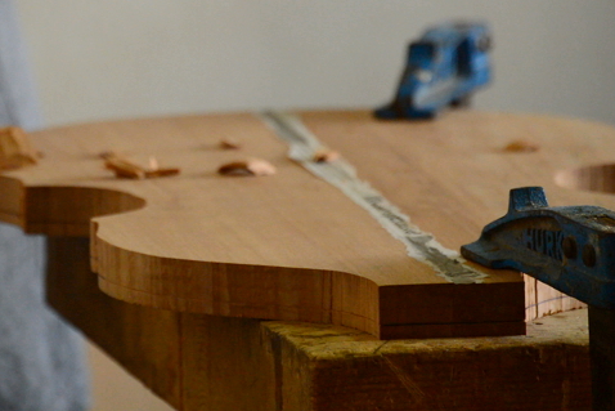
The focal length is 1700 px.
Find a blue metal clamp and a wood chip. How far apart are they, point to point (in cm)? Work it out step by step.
Blue metal clamp: at (441, 71), depth ≈ 145.4 cm
Wood chip: at (135, 168), depth ≈ 116.1 cm
Gap across the image ≈ 25.5 cm
Depth gap = 145.4 - 116.1 = 29.3 cm
Total distance = sqrt(gap across the image^2 + depth gap^2) = sqrt(25.5^2 + 29.3^2) = 38.8 cm
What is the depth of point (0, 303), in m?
1.810
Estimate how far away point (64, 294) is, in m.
1.333
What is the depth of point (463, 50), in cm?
148.0
